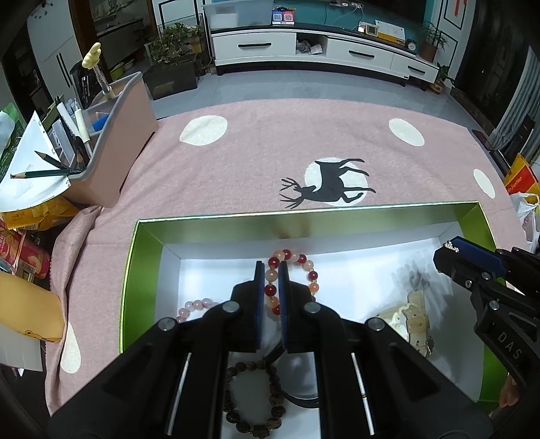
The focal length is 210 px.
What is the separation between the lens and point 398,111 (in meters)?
0.30

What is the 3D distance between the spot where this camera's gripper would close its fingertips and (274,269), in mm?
30

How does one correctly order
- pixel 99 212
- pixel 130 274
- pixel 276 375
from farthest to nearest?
pixel 99 212, pixel 276 375, pixel 130 274

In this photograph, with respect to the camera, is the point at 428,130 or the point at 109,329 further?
the point at 428,130

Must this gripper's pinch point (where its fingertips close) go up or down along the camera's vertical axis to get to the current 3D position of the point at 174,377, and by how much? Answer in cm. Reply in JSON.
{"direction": "down", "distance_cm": 2.5}

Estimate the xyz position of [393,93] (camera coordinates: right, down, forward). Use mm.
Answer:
(1013, -994, 1273)

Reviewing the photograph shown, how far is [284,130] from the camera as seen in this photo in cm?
26.2

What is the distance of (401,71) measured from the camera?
122.6 cm

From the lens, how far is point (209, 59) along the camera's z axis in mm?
1292

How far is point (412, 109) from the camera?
46.10 inches

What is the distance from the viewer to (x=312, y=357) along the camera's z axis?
13.0 centimetres

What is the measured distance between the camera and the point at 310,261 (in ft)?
0.54

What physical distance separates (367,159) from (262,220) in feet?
0.62

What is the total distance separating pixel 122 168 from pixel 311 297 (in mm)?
264

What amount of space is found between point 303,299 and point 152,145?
288 millimetres

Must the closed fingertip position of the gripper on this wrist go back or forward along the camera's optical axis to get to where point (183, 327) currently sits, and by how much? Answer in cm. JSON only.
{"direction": "back", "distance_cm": 5.9}

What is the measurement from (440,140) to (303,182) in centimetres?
30.8

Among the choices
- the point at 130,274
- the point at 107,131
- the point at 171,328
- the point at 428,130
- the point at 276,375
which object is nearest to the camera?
the point at 171,328

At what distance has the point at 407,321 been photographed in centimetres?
13.3

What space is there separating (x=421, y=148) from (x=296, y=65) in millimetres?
1497

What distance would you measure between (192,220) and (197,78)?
62.64 inches

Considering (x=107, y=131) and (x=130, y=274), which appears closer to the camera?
(x=130, y=274)

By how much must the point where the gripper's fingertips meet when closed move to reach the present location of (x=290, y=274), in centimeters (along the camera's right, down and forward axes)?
(1.7, 1.4, 3.3)

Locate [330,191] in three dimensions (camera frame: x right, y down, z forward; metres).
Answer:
(0.064, -0.023, 0.211)

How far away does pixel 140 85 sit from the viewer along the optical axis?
8.15 inches

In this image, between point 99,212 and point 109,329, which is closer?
point 109,329

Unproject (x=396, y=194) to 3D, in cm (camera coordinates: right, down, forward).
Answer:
(14.8, -2.3, 21.0)
